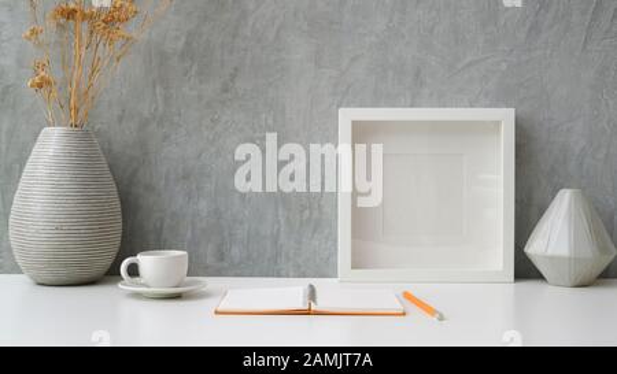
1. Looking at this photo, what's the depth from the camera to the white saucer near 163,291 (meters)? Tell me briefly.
The white saucer near 163,291 sits about 1.54 m away.
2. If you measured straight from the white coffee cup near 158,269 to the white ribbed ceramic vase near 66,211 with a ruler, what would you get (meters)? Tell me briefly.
Just about 0.21 m.
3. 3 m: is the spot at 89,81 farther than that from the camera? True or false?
False
